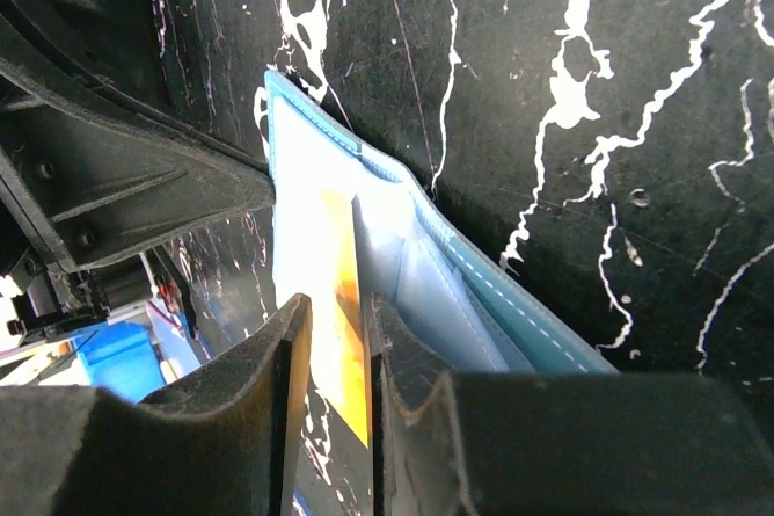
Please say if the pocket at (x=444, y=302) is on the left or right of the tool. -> right
